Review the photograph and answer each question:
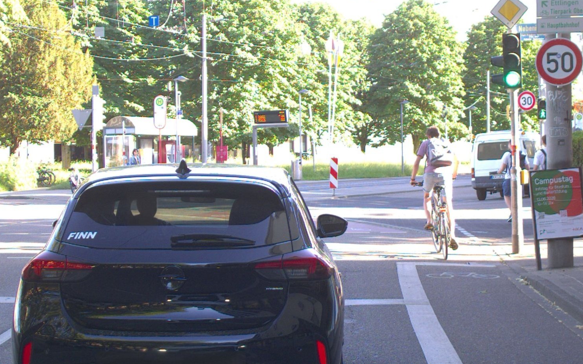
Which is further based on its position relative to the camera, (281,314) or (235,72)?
(235,72)

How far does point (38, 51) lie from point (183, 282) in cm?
5982

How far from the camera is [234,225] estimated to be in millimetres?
6601

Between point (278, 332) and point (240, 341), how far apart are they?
189mm

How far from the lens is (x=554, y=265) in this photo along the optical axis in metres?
18.0

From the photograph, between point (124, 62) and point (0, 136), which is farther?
point (124, 62)

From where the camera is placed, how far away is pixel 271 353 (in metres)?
6.46

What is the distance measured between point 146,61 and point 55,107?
1369 cm

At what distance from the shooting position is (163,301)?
6434 mm

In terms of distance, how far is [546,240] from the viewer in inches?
921

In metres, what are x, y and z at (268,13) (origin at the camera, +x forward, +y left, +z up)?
(74.25, 1.27, 9.20)

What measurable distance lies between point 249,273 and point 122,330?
0.66 m

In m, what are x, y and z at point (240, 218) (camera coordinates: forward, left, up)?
(6.77, 0.26, -0.18)

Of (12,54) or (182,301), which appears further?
(12,54)

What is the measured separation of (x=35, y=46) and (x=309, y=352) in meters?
58.2

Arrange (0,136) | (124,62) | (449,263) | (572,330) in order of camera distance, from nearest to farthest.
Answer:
(572,330) → (449,263) → (0,136) → (124,62)

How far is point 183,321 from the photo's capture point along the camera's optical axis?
647 cm

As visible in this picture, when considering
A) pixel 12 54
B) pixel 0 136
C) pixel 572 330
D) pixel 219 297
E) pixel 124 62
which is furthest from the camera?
pixel 124 62

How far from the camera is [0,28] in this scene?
2300 inches

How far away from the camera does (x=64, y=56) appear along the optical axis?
2438 inches

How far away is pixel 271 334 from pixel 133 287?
2.32ft

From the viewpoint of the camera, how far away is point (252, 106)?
7578cm

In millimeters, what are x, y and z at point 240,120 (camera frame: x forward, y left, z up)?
(75952, 2887, 3442)
